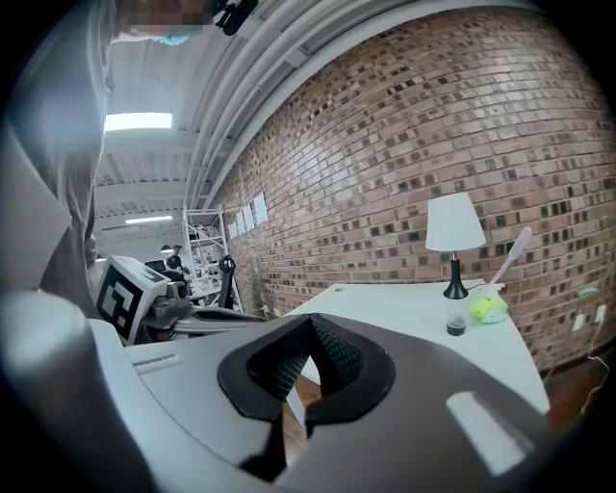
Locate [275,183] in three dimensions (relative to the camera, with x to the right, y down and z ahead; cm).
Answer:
(-30.1, -52.3, 120.1)

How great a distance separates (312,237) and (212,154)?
201.4cm

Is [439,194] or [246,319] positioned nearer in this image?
[246,319]

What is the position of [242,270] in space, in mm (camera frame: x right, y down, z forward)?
(-977, 388, 1956)

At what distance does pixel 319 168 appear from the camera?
35.14 inches

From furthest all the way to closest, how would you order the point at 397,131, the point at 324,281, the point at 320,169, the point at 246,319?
the point at 324,281 → the point at 320,169 → the point at 397,131 → the point at 246,319

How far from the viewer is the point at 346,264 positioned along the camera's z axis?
0.86 meters

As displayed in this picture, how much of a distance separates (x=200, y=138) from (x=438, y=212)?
226.4 cm

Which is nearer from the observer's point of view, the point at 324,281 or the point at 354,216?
the point at 354,216

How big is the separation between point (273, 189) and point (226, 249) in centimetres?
158.4

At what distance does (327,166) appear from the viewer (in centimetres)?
84.8

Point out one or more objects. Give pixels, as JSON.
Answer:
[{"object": "lamp", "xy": [454, 232]}]

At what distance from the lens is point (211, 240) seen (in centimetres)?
217.8

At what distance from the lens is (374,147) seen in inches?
25.33

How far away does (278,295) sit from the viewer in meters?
1.41

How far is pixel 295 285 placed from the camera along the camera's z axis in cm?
120.3

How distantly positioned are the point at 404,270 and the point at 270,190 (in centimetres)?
120.3

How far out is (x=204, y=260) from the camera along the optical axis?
2.26 meters
